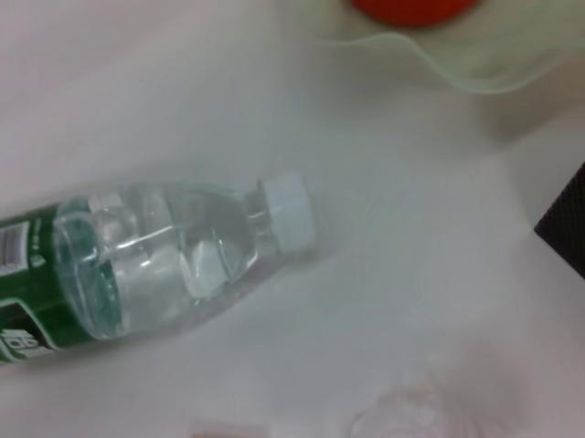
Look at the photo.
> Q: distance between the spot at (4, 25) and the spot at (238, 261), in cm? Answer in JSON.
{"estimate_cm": 21.6}
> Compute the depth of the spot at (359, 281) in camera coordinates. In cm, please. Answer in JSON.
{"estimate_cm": 24.5}
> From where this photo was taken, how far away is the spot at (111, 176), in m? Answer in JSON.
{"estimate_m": 0.280}
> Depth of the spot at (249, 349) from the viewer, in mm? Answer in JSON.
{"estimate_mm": 239}
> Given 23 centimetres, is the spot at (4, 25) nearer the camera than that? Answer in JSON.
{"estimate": false}
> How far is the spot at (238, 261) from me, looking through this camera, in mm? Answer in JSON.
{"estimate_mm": 250}
